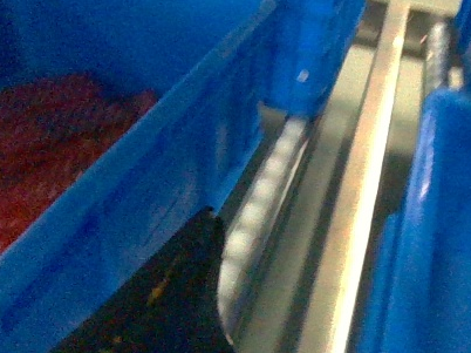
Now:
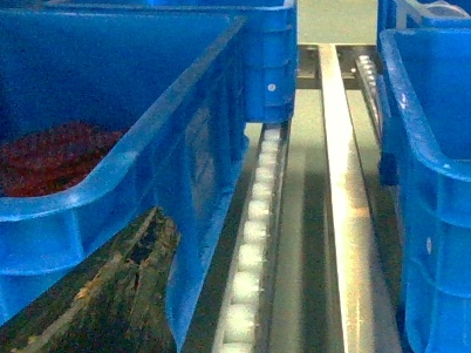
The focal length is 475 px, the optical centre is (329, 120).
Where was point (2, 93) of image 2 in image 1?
[10, 25]
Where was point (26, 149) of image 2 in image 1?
[9, 112]
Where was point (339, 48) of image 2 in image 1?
[412, 11]
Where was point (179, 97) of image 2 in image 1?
[96, 190]
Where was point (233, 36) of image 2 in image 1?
[241, 43]
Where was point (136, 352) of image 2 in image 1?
on the gripper
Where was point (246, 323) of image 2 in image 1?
out of view
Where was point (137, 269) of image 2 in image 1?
on the gripper
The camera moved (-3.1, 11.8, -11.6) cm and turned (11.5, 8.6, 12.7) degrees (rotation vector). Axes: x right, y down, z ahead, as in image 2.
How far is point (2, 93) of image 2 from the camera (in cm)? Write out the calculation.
In image 1: (10, 25)
Lens distortion: small
Without the rotation = (10, 25) rotated by (-11.5, -8.6, -12.7) degrees = (-108, 204)
Parallax in y = 204 − 93 = 111 px
Pixels from centre = 204 − 120 = 84 px
Depth = (focal length × move down − pixels from centre × move ahead) / parallax = (475 × 11.8 − 84 × (-11.6)) / 111 = (5605 − (-974.4)) / 111 = 6579.4 / 111 = 59.3 cm
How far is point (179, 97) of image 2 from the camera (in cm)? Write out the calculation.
In image 1: (96, 190)
Lens distortion: small
Without the rotation = (96, 190) rotated by (-11.5, -8.6, -12.7) degrees = (17, 371)
Parallax in y = 371 − 97 = 274 px
Pixels from centre = 371 − 120 = 251 px
Depth = (focal length × move down − pixels from centre × move ahead) / parallax = (475 × 11.8 − 251 × (-11.6)) / 274 = (5605 − (-2911.6)) / 274 = 8516.6 / 274 = 31.1 cm
